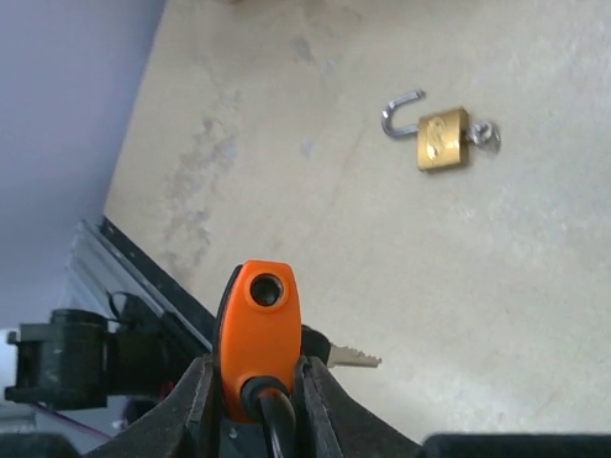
What's the range from the camera to the spot at pixel [52, 74] (millimeters)?
=> 646
What is the distance between the spot at pixel [411, 6] and the spot at pixel [373, 322], measured point to point (millimeters)?
=> 232
Estimate the distance that separates the spot at pixel [405, 54] and the spot at pixel [484, 25]. Give it in millimeters.
=> 60
